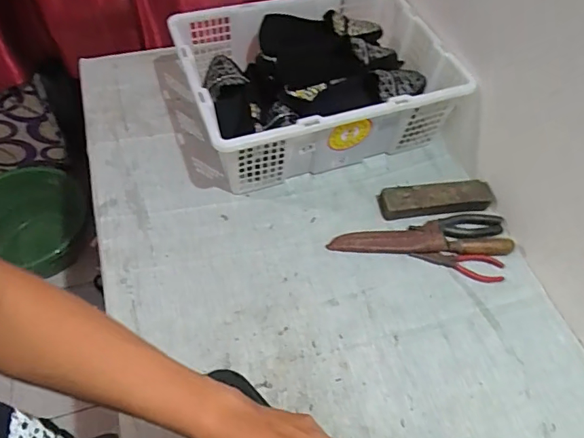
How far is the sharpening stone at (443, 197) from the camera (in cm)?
84.5
